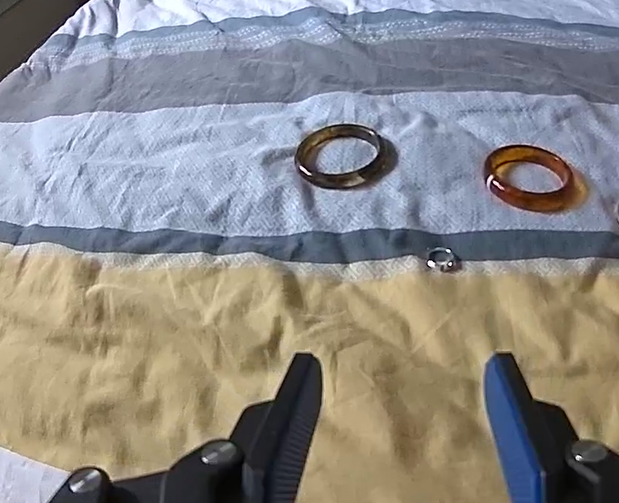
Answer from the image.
[request] Who's farther from the camera here, pixel [297, 120] or pixel [260, 354]?
[reply] pixel [297, 120]
[request] Pixel [153, 206] from pixel [260, 354], distance (m)?
[reply] 0.175 m
[request] Say the depth of pixel [145, 83]. In m, please.
[reply] 0.541 m
[request] Say which is more distant from the camera: pixel [153, 206] or pixel [191, 389].
[reply] pixel [153, 206]
